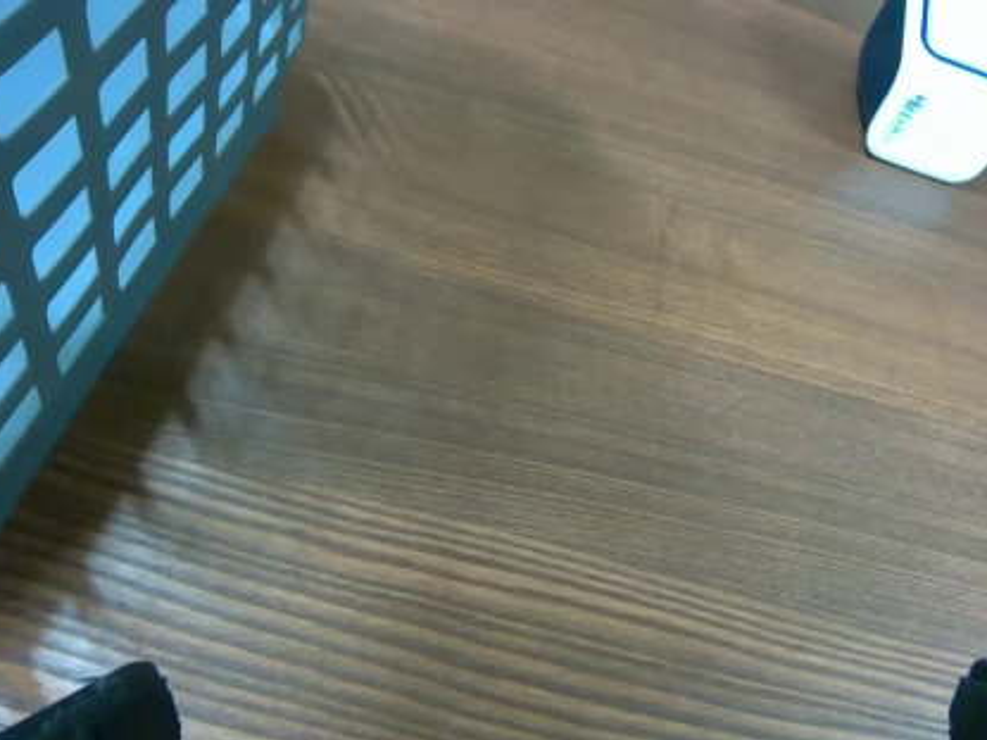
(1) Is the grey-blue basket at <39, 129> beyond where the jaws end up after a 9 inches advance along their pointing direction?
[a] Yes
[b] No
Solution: b
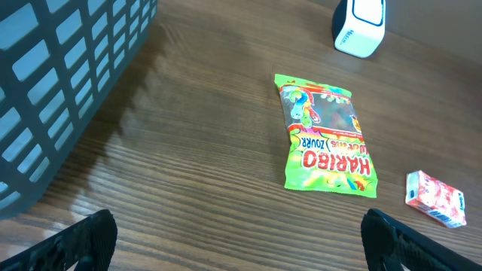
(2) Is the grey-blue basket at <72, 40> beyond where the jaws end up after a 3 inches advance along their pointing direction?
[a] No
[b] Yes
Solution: b
